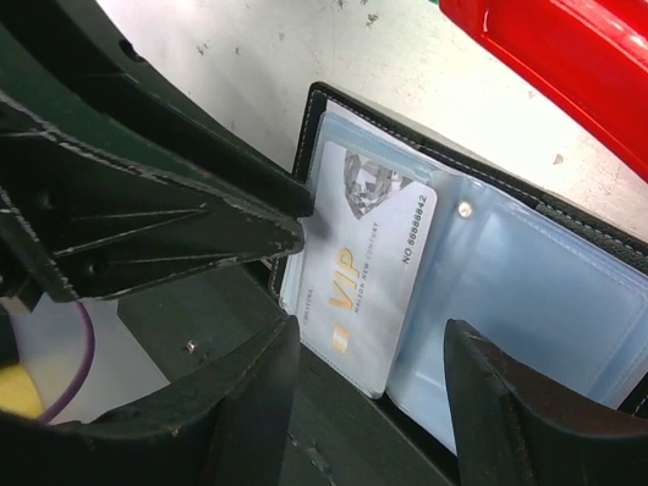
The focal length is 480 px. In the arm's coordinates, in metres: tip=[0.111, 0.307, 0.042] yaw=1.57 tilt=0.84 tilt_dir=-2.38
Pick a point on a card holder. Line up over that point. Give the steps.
Card holder: pixel (580, 299)
Going straight down, the gripper lands at: (422, 300)
Gap right in the image ≈ 0.052 m
Gap up in the image ≈ 0.011 m
Image right, in the arm's axes = (cos(yaw), sin(yaw)) = (cos(1.57), sin(1.57)) = (0.001, 1.000)
Image up, in the arm's axes = (-sin(yaw), cos(yaw)) = (-1.000, 0.001)
Move = gap right * image right + gap up * image up = 0.052 * (0.001, 1.000) + 0.011 * (-1.000, 0.001) = (-0.011, 0.052) m
Target = tip + move = (0.111, 0.307) + (-0.011, 0.052) = (0.100, 0.359) m
Length of the move = sqrt((-0.011)^2 + 0.052^2) = 0.053 m
Lined up to begin with (within 0.02 m)? 0.053 >= 0.02, so no
